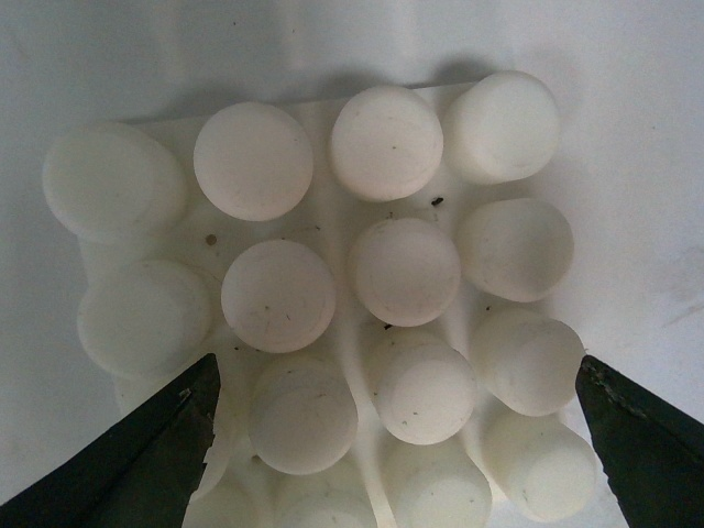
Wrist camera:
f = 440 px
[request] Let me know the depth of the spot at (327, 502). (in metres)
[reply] The camera is 0.110 m from the spot at (327, 502).
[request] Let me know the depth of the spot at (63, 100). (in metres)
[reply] The camera is 0.113 m from the spot at (63, 100).
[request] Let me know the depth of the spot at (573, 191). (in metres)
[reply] The camera is 0.134 m from the spot at (573, 191).
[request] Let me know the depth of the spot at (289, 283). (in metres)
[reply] The camera is 0.095 m from the spot at (289, 283).
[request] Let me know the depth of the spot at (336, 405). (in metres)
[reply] The camera is 0.101 m from the spot at (336, 405).
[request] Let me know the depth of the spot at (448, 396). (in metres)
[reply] The camera is 0.106 m from the spot at (448, 396).
